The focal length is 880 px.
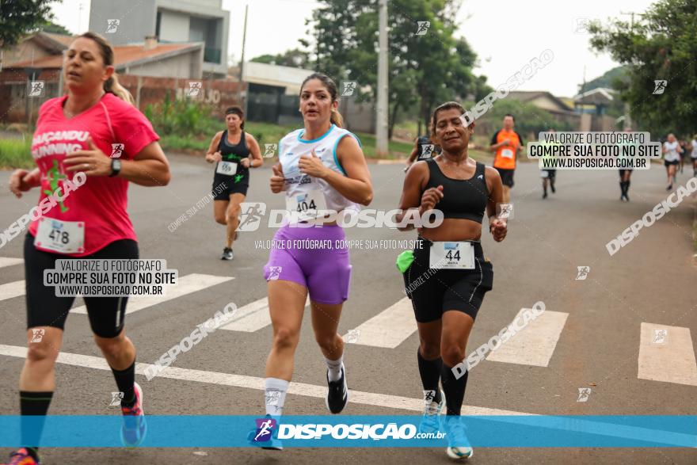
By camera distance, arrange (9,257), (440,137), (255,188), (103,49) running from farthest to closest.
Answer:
(255,188), (9,257), (440,137), (103,49)

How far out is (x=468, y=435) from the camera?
5430mm

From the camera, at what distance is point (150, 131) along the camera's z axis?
177 inches

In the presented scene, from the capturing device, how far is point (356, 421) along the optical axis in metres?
5.59

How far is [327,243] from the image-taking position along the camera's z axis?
502cm

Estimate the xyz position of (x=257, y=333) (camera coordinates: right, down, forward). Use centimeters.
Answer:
(-83, 92, 806)

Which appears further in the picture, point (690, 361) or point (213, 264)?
point (213, 264)

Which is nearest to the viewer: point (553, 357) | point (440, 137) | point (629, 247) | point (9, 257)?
point (440, 137)

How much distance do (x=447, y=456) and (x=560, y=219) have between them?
48.3ft

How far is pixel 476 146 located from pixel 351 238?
103ft

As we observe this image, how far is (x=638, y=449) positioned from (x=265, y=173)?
2146 centimetres

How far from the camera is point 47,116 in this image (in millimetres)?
4438

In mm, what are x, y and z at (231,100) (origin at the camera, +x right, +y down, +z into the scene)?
(-4867, -5511, 36562)

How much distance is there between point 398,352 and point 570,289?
4368 mm

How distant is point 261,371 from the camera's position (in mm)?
6715

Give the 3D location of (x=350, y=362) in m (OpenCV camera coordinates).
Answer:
(0.02, 1.06, 7.17)

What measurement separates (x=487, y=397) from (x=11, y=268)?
666cm

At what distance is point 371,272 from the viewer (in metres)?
11.9

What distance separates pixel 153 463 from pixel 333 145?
2.00 meters

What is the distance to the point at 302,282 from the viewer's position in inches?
196

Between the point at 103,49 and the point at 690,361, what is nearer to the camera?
the point at 103,49

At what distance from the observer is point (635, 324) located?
9.31m

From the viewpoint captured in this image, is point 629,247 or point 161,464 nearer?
point 161,464
